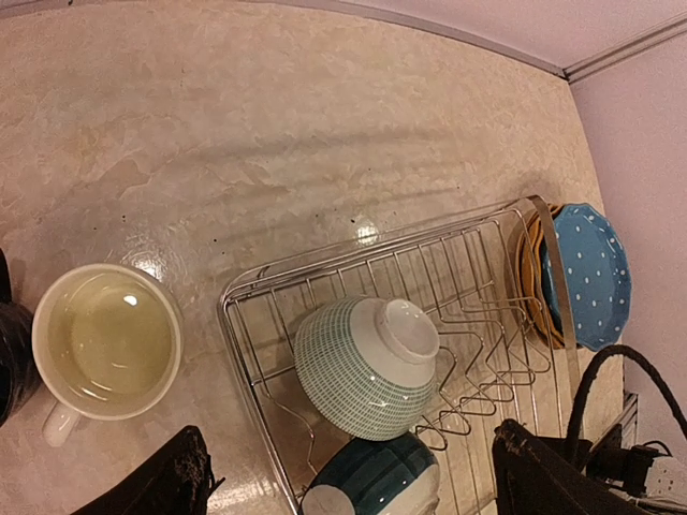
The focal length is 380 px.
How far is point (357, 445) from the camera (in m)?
0.232
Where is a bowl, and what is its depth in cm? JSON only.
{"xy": [366, 351], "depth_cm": 22.7}
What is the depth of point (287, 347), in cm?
31.1
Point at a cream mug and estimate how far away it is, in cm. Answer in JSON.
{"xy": [105, 338], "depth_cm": 24.2}
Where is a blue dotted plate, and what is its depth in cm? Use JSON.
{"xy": [593, 252], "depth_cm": 44.8}
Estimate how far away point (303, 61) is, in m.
0.351
